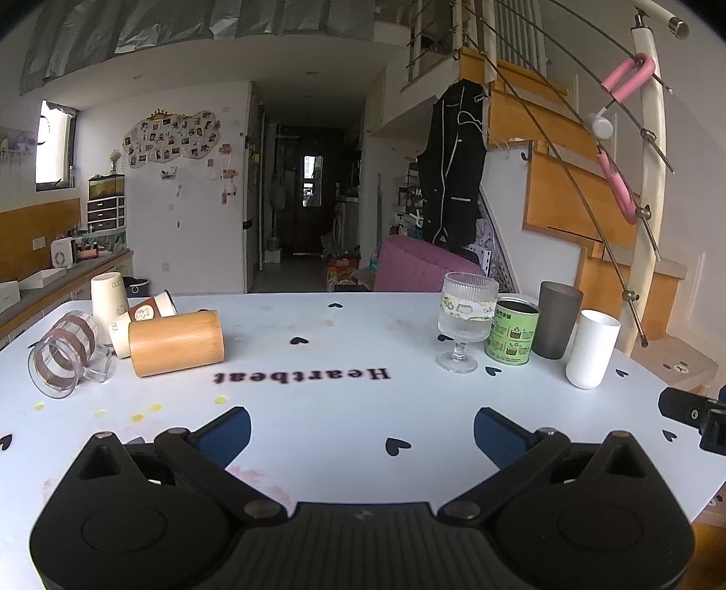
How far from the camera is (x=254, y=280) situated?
3.339 meters

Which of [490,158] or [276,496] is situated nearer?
[276,496]

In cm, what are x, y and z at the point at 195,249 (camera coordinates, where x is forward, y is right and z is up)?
(256.4, -141.0, 67.6)

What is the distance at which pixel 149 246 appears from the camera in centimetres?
244.5

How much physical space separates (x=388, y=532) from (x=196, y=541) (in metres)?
0.035

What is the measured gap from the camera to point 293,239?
4.347m

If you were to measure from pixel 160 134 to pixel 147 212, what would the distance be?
27.38 inches

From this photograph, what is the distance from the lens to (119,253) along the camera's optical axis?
2193 mm

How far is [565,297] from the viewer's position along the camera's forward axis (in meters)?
0.430

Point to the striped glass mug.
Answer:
(64, 354)

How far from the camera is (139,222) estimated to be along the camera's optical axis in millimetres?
2344

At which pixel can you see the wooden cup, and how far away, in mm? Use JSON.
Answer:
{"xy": [176, 343], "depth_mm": 349}

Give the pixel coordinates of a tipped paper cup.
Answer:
(136, 318)

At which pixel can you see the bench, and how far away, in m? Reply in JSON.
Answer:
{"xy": [345, 400], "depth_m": 0.357}

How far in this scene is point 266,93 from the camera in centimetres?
248.6

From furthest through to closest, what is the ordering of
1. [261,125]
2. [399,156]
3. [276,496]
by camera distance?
[261,125], [399,156], [276,496]

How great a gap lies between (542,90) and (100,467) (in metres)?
1.659

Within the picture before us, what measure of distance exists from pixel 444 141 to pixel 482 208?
1.135 feet

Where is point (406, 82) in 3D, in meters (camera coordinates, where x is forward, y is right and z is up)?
(1.526, 0.251, 1.395)

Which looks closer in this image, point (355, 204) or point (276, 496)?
point (276, 496)

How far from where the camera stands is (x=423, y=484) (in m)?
0.249
